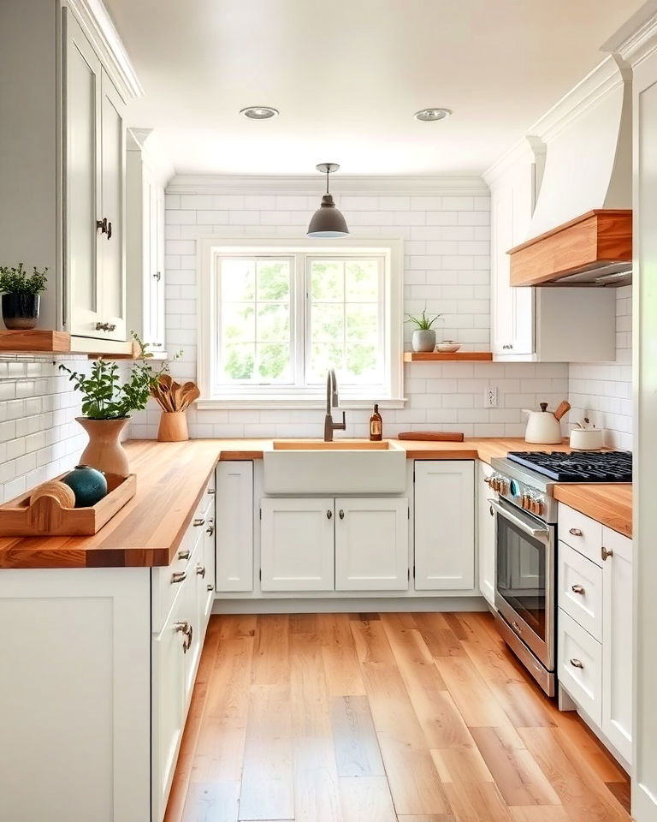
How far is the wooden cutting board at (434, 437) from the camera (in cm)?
452.3
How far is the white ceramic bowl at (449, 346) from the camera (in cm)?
455.1
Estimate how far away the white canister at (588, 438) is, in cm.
392.2
